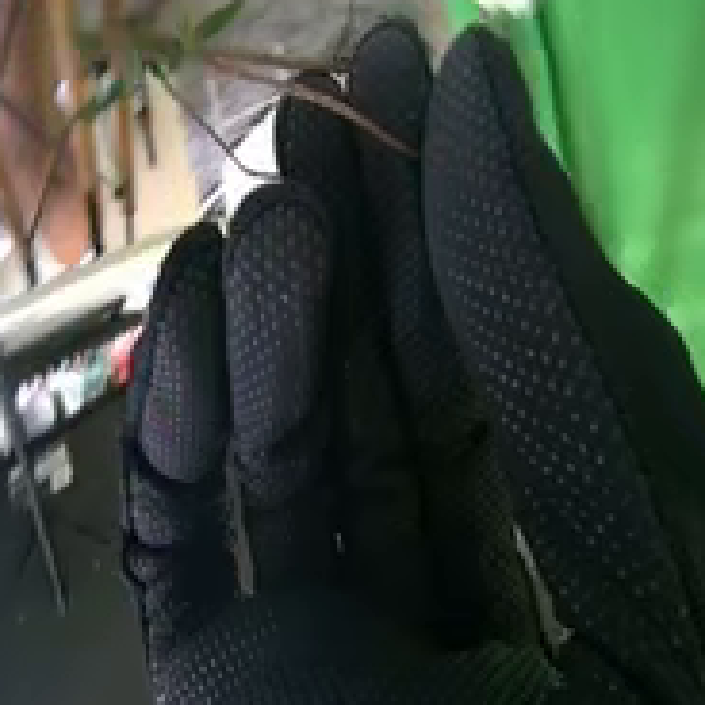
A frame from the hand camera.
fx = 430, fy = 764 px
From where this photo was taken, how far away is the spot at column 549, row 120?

1.161 meters

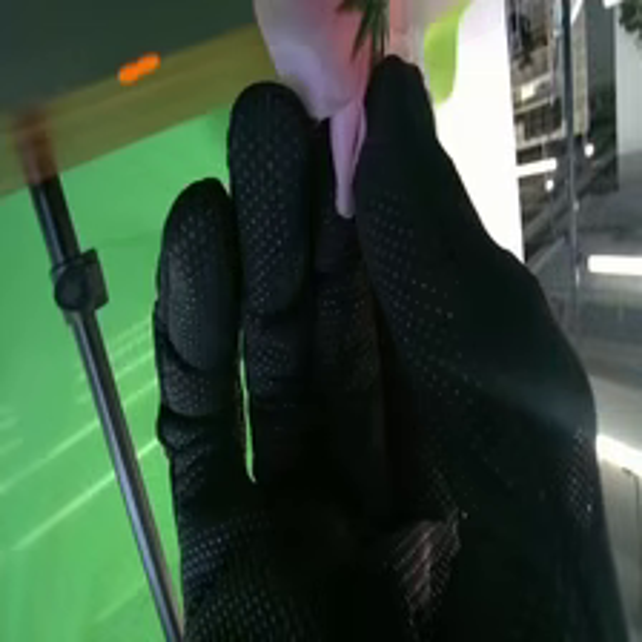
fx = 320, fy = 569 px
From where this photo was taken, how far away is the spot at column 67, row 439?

0.920 meters

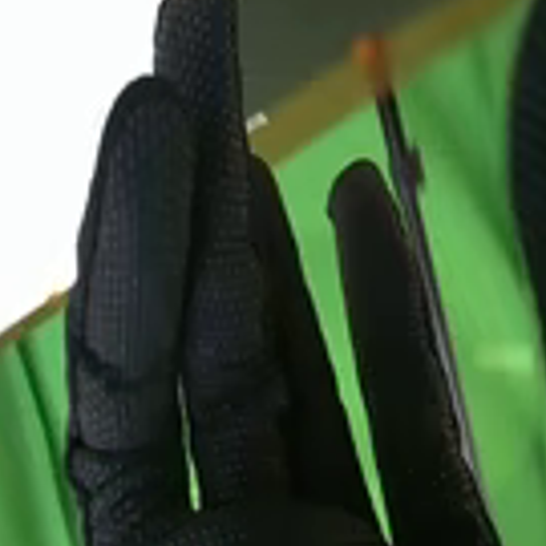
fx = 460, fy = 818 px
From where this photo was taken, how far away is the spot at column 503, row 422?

1.303 meters

